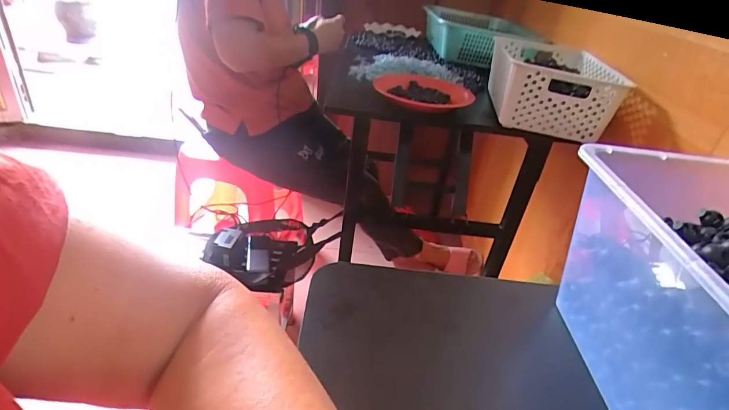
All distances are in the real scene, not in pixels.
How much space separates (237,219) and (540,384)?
2.968ft

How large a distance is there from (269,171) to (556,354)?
88.8cm

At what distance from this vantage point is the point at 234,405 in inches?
8.21

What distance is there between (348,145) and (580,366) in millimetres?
1074

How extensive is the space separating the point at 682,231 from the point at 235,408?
1.156ft

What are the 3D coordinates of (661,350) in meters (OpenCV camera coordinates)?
(0.173, 0.085, 0.247)

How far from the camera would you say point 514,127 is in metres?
0.791

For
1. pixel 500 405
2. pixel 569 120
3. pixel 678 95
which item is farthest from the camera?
pixel 569 120

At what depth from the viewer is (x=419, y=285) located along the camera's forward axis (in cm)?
37.7

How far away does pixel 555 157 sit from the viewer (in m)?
1.039

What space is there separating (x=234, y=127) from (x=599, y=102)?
807mm

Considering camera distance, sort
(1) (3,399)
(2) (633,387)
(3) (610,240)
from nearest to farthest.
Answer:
(1) (3,399), (2) (633,387), (3) (610,240)

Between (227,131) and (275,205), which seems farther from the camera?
(275,205)

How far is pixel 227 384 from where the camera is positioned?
218mm

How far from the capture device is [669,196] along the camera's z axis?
0.356 m

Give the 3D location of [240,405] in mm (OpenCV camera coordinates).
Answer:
(-61, 98, 208)

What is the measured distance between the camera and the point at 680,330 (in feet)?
0.762

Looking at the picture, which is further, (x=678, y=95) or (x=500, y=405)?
(x=678, y=95)

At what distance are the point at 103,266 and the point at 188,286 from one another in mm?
51

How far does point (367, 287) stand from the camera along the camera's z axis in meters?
0.370

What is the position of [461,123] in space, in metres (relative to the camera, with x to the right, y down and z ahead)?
(0.191, -0.160, 0.832)

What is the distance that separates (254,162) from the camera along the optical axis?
1.123m

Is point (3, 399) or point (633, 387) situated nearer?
point (3, 399)
